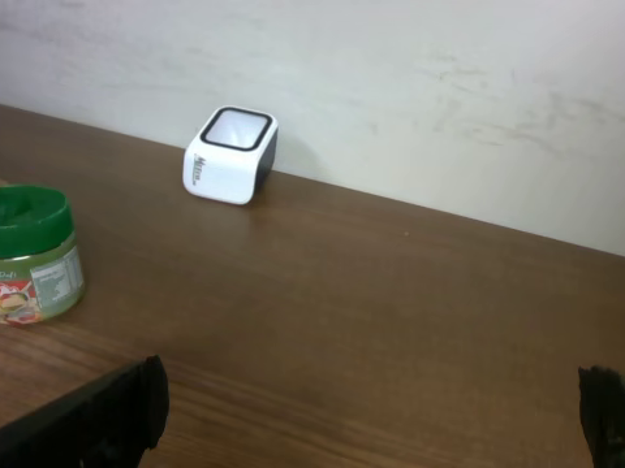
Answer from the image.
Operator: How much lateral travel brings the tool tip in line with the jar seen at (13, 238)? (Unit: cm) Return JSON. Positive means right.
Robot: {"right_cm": -23.1}
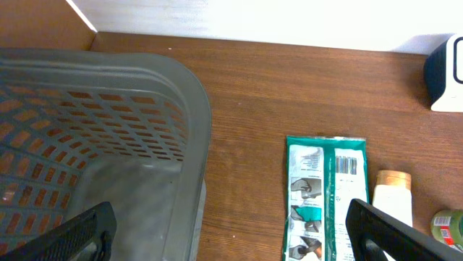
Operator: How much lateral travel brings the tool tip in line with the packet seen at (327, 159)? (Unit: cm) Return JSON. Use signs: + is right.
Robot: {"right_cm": 17.2}
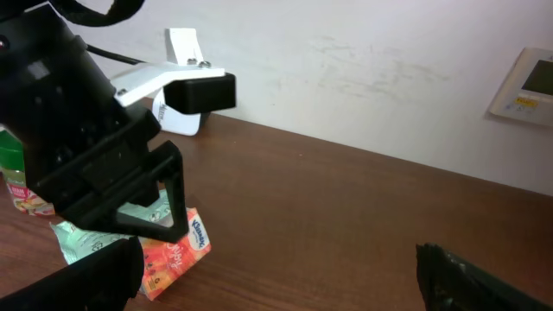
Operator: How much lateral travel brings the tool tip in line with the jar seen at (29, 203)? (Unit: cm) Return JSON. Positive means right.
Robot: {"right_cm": -25.8}
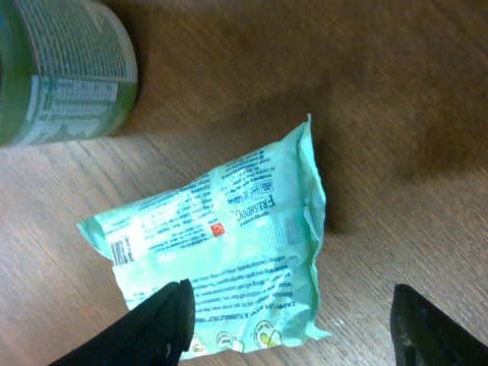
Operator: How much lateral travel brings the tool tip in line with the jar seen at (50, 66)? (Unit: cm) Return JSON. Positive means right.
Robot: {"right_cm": -8.2}
